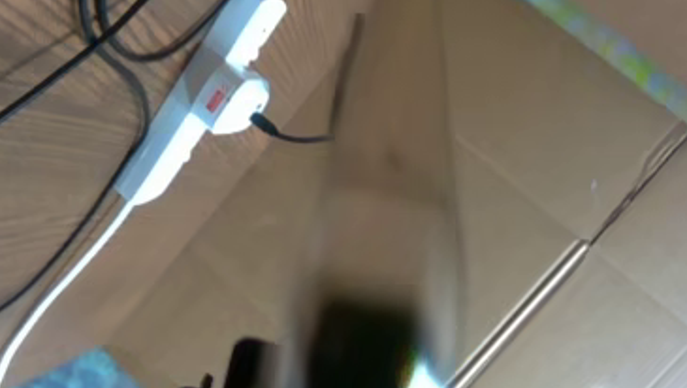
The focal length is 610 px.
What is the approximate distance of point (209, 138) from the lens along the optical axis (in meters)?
0.638

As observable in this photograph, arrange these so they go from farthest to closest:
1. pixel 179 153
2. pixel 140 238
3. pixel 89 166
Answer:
pixel 140 238 > pixel 179 153 > pixel 89 166

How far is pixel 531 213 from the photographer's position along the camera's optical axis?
2.946 ft

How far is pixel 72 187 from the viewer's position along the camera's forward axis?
43.3 centimetres

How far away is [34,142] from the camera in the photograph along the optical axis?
34.7cm

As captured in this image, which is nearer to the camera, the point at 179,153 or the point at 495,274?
the point at 179,153

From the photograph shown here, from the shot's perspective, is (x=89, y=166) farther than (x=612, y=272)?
No

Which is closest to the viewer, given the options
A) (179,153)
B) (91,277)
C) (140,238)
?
(179,153)

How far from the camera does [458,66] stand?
2.978ft

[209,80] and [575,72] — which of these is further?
[575,72]

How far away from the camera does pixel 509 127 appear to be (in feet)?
2.961

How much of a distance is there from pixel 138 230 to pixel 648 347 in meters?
0.707

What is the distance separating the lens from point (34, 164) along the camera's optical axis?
1.195 ft

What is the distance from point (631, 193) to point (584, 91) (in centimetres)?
15.5

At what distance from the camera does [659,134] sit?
0.894 meters

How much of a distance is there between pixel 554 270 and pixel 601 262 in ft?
0.209

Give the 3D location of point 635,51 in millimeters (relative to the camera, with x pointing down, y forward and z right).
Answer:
(-189, 861, 385)

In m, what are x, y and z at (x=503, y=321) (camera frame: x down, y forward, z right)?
(0.181, 0.897, 0.224)

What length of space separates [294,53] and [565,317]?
0.535m

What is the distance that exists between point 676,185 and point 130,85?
775 mm

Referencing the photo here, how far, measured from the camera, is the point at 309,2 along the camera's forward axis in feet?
1.986

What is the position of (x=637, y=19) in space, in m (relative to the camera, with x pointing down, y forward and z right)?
(-0.213, 0.790, 0.356)

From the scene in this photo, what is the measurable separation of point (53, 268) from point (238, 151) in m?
0.317
